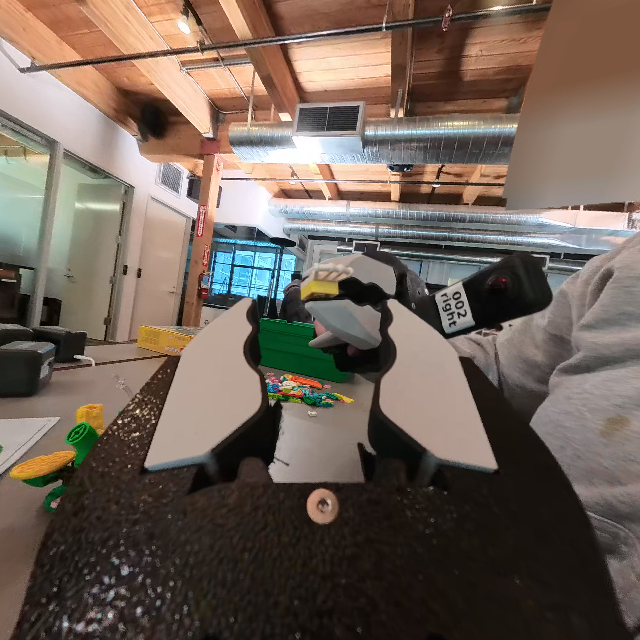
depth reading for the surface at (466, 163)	8.7 feet
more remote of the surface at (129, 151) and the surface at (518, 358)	The surface at (129, 151)
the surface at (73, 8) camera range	8.5 feet
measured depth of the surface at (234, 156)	12.1 feet
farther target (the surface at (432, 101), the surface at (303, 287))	The surface at (432, 101)
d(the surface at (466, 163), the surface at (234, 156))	9.5 feet
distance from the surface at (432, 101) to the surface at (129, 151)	13.6 feet
